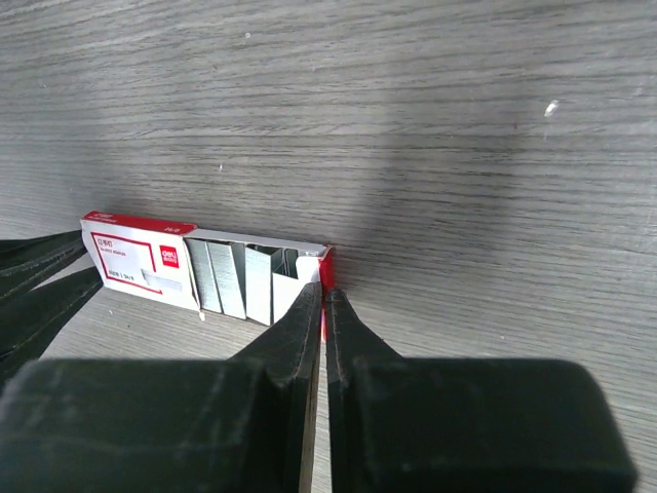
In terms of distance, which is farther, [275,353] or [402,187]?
[402,187]

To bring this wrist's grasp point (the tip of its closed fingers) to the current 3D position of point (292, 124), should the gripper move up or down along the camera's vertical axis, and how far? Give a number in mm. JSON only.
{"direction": "up", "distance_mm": 59}

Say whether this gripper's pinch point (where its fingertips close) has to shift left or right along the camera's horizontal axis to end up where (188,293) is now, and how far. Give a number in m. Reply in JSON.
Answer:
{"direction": "left", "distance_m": 0.060}

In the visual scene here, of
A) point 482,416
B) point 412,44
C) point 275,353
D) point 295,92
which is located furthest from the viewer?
point 295,92

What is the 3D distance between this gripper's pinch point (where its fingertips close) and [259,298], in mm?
29

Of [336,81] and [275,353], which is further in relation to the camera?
[336,81]

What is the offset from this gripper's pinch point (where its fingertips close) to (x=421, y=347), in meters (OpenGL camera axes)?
(0.037, -0.020, -0.001)

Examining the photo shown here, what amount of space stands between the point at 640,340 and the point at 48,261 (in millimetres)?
230

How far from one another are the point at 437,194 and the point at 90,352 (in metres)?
0.273

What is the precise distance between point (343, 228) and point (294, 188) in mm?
23

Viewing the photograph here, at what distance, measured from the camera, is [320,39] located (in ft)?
0.390

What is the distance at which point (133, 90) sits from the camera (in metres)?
0.160

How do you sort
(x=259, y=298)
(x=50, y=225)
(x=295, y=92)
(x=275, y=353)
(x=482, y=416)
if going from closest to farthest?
(x=482, y=416) < (x=275, y=353) < (x=295, y=92) < (x=259, y=298) < (x=50, y=225)

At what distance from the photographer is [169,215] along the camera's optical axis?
0.596 feet

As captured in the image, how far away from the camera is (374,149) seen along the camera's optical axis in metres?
0.126

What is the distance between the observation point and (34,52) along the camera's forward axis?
17.6cm

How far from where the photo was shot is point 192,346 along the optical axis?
8.63 inches

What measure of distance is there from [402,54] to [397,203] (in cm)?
4.4

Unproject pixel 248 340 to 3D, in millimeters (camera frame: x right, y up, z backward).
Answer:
(-39, -46, -195)

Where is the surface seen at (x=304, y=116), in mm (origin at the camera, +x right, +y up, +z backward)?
(-8, 42, -132)

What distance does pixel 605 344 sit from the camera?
11.9cm

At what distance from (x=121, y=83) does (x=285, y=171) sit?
0.081 meters

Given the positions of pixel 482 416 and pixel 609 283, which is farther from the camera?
pixel 609 283

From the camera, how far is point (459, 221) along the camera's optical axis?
12.3 cm

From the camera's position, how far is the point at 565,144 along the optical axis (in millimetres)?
102

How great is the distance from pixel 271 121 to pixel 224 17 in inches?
1.40

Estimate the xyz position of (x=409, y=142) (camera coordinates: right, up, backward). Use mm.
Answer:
(24, 31, -120)
